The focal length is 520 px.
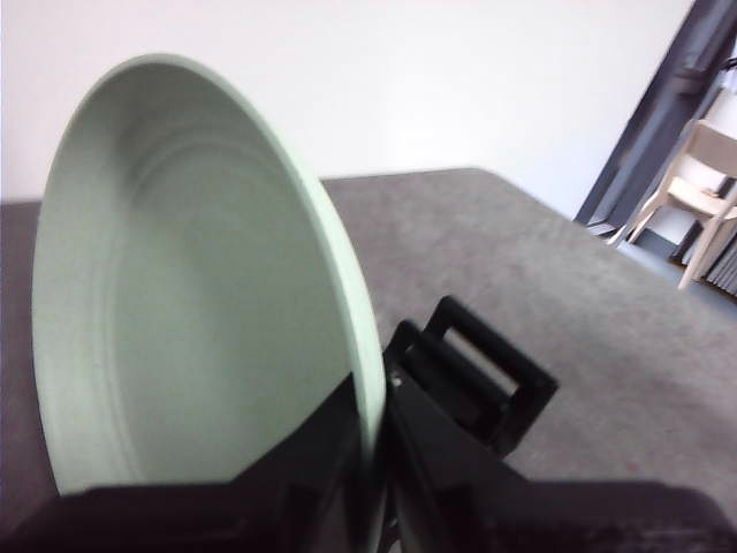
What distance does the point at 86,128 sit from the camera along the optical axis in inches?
7.63

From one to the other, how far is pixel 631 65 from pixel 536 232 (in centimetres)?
70.0

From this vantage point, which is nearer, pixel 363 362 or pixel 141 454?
pixel 363 362

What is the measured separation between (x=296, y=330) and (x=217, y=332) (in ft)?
0.15

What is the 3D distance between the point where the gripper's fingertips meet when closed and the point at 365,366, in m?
0.03

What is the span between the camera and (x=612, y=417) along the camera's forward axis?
0.53 m

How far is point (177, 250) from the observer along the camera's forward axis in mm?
200

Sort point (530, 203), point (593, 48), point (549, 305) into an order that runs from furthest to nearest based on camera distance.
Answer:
point (593, 48), point (530, 203), point (549, 305)

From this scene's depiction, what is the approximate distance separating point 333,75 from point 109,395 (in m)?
0.58

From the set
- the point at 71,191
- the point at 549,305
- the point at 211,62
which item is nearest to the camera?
the point at 71,191

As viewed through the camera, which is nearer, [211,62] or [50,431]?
[50,431]

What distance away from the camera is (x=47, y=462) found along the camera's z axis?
325mm

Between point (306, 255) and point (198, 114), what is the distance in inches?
2.40

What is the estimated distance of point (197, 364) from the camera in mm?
197

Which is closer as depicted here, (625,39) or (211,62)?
(211,62)

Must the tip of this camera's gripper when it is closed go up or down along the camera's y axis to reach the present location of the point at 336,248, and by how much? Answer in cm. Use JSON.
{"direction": "up", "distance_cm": 3.3}

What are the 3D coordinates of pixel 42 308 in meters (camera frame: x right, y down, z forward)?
(-0.145, 0.013, 0.228)

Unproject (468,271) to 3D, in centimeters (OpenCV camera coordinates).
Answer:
(12.1, -0.8, 69.8)

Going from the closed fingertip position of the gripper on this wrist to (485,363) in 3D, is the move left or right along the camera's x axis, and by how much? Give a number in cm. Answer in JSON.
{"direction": "right", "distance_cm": 9.7}

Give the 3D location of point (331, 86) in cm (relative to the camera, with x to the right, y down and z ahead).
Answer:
(-6.3, -26.1, 71.8)

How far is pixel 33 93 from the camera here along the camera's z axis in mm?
488

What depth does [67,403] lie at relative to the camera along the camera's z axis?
23.0cm

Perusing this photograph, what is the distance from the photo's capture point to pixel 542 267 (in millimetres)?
773

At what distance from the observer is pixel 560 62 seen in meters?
1.07

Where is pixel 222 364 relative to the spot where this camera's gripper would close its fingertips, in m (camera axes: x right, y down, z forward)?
(-0.055, 0.005, 0.056)

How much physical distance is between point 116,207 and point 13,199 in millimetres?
411

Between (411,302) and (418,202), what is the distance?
28.1 centimetres
